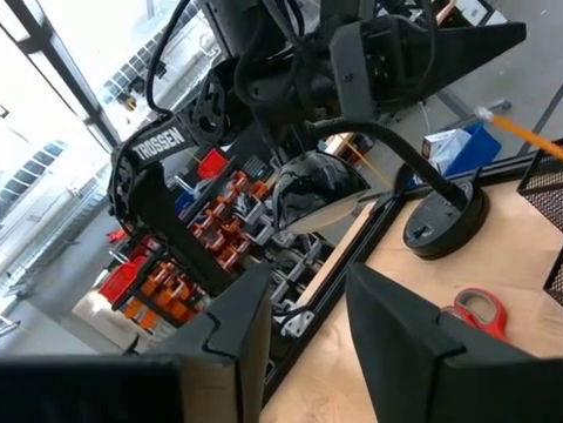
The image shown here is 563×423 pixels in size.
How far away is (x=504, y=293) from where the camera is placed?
0.385 metres

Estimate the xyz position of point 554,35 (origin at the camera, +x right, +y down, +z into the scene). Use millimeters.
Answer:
(2007, -1293, 2843)

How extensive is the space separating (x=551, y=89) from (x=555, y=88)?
0.027 m

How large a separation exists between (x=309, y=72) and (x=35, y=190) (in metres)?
4.273

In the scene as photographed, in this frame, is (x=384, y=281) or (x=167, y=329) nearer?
(x=384, y=281)

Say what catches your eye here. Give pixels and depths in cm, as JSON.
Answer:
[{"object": "orange pencil", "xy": [550, 146], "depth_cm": 31.1}]

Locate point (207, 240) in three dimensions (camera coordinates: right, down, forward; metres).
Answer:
(-0.446, 0.171, 2.253)

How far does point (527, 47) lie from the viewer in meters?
3.106

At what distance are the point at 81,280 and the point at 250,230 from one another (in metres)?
2.923

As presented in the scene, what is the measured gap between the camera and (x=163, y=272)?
2.300 meters

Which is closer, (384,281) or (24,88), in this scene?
(384,281)

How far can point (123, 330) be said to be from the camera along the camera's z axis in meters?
4.340

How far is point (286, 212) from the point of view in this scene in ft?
1.494

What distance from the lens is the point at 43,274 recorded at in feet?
13.627

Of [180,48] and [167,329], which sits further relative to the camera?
[180,48]

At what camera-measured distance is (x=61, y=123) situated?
3815 millimetres

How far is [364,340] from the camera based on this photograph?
9.0 centimetres

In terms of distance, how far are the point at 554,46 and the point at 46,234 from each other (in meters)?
4.880
